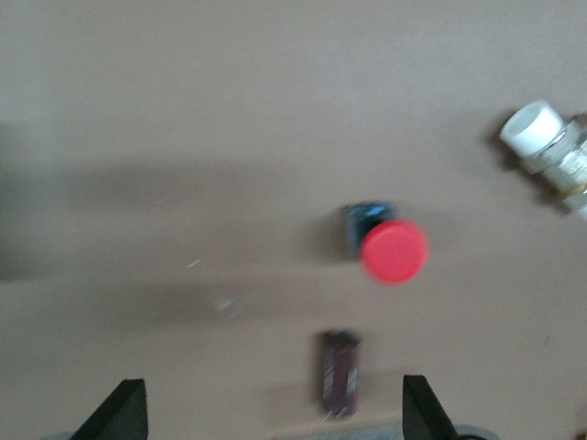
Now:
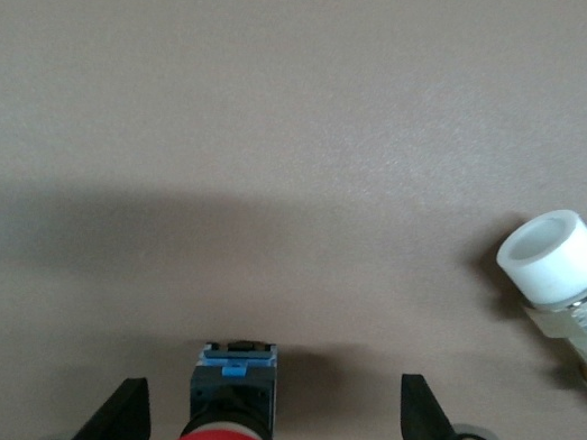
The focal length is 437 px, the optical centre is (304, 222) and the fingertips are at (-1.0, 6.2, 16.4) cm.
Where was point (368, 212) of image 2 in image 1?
[425, 121]
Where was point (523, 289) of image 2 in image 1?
[515, 150]
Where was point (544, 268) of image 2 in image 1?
[526, 136]
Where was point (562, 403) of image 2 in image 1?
[543, 215]
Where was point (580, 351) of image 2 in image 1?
[549, 179]
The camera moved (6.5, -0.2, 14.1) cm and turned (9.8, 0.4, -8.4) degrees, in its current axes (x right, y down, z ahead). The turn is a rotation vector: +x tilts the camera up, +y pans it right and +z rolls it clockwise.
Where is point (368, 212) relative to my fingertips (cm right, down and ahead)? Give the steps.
Same point in image 1: (425, 121)
Lens distortion: small
Without the rotation = (425, 121) rotated by (-9.8, -0.4, 8.4) degrees = (427, 215)
Shift in x = 427 - 368 = 59 px
Pixels from centre = 427 - 304 = 123 px
Depth = (focal length * move right - pixels from centre * move ahead) / shift = (437 * 6.5 - 123 * 14.1) / 59 = (2840.5 - 1734.3) / 59 = 1106.2 / 59 = 18.7 cm
Right of the camera = (x - centre x) * depth / focal length = (368 - 304) * 18.7 / 437 = 2.7 cm
Down from the camera = (y - centre y) * depth / focal length = (212 - 222) * 18.7 / 437 = -0.4 cm
From the fingertips = (right, down, depth) - fingertips = (2.7, -0.4, 18.7) - (-1.0, 6.2, 16.4) = (3.7, -6.6, 2.3) cm
Is that point where the fingertips would close? no
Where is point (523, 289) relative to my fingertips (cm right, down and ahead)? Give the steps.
Same point in image 1: (515, 150)
Lens distortion: small
Without the rotation = (515, 150) rotated by (-9.8, -0.4, 8.4) degrees = (512, 256)
Shift in y = 256 - 289 = -33 px
Pixels from centre = 256 - 222 = 34 px
Depth = (focal length * move down - pixels from centre * move ahead) / shift = (437 * (-0.2) - 34 * 14.1) / (-33) = (-87.4 - 479.4) / (-33) = -566.8 / (-33) = 17.2 cm
Right of the camera = (x - centre x) * depth / focal length = (523 - 304) * 17.2 / 437 = 8.6 cm
Down from the camera = (y - centre y) * depth / focal length = (289 - 222) * 17.2 / 437 = 2.6 cm
From the fingertips = (right, down, depth) - fingertips = (8.6, 2.6, 17.2) - (-1.0, 6.2, 16.4) = (9.6, -3.6, 0.8) cm
Is that point where the fingertips would close? no
